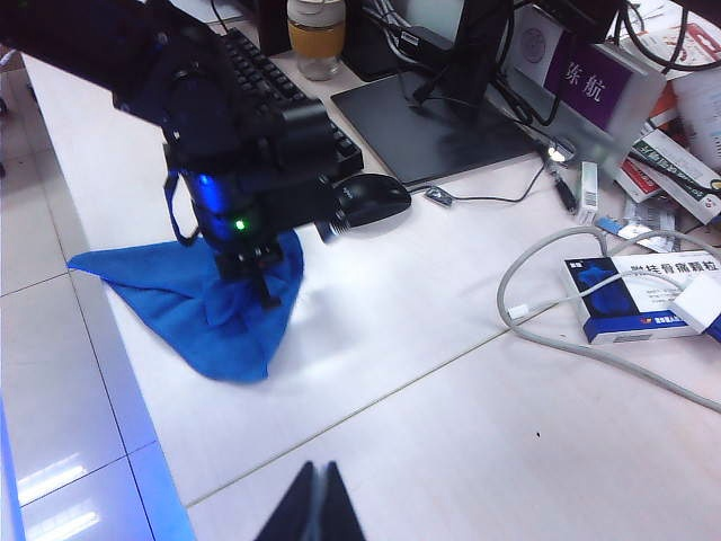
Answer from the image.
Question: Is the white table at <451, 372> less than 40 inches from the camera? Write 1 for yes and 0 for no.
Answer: 1

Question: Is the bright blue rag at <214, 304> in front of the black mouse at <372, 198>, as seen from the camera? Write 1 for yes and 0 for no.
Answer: 1

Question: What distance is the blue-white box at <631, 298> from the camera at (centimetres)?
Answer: Approximately 53.4 centimetres

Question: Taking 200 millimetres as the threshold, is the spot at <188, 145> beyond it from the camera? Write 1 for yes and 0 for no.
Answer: 1

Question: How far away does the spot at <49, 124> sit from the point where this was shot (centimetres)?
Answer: Approximately 70.2 centimetres

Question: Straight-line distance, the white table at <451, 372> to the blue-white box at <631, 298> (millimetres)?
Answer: Approximately 209 millimetres

